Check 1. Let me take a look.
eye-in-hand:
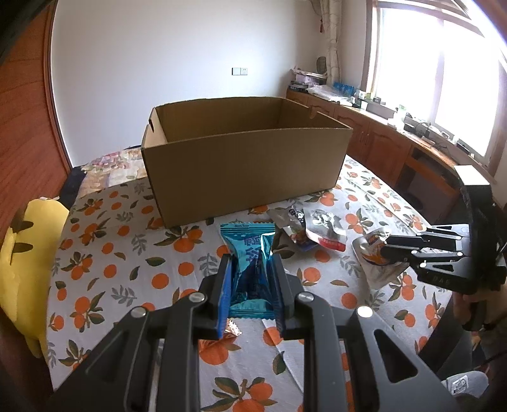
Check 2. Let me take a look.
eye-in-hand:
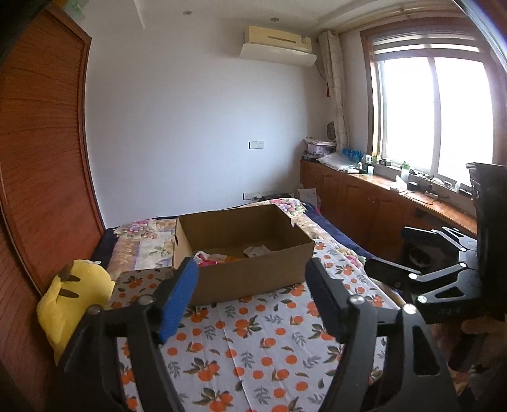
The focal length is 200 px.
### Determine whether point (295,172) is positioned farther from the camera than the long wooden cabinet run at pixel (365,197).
yes

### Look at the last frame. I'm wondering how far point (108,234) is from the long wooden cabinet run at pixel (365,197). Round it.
Best guess: 195 cm.

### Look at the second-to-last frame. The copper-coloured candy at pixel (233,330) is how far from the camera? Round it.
Looks like 16 cm.

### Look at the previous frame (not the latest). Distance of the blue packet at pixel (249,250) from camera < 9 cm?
no

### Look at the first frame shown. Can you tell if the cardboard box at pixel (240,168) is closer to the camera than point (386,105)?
yes

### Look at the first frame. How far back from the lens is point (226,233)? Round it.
13 cm or so.

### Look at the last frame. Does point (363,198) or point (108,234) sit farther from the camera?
It's point (363,198).

